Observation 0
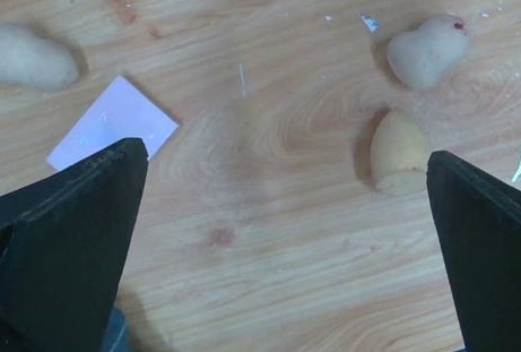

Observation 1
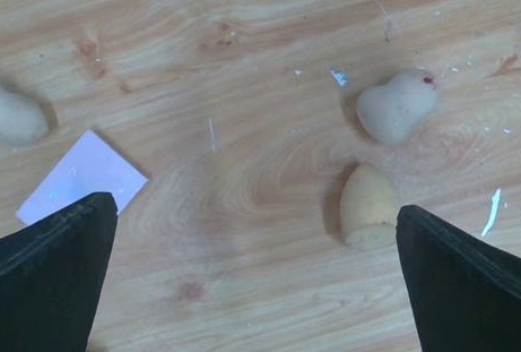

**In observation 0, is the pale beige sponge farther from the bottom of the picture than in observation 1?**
yes

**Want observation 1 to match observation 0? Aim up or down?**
down

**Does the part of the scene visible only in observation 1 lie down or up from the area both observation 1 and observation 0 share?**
up

